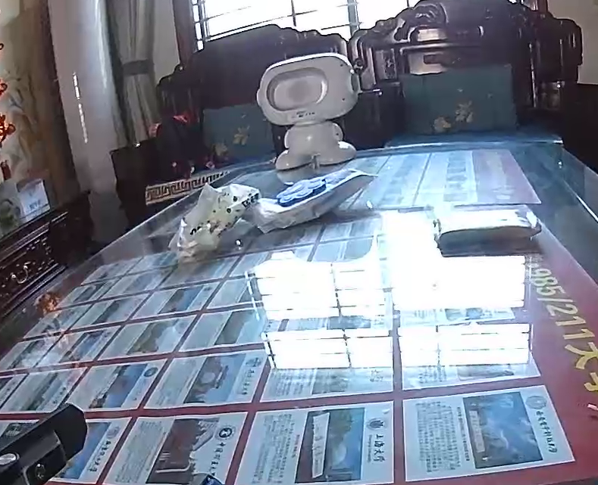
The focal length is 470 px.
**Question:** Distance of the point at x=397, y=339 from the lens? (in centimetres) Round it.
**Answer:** 36 cm.

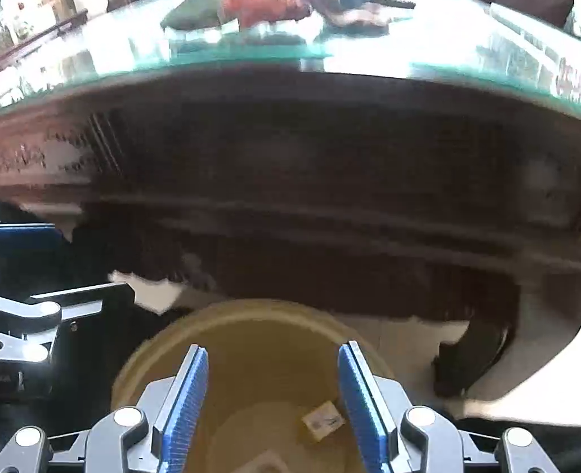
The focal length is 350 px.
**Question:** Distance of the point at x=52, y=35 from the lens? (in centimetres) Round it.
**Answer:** 138 cm.

